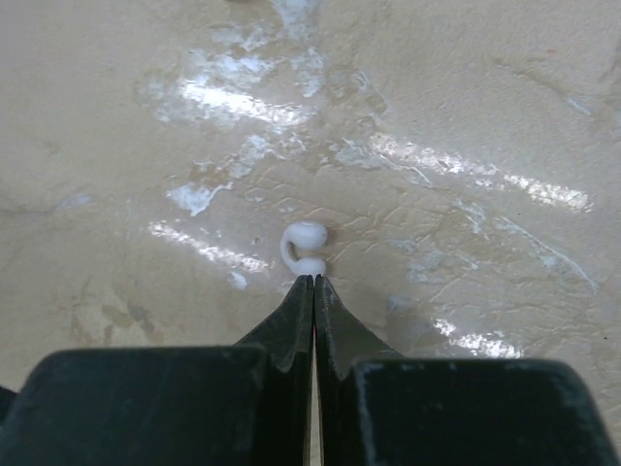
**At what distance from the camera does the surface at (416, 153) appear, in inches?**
roughly 6.6 in

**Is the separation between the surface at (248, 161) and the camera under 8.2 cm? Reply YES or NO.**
NO

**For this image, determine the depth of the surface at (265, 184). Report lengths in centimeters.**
roughly 18.2 cm

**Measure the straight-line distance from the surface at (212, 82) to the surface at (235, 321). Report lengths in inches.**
roughly 4.6 in

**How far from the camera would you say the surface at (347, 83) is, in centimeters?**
roughly 17.2 cm

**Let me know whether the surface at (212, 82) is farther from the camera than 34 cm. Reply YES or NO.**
NO

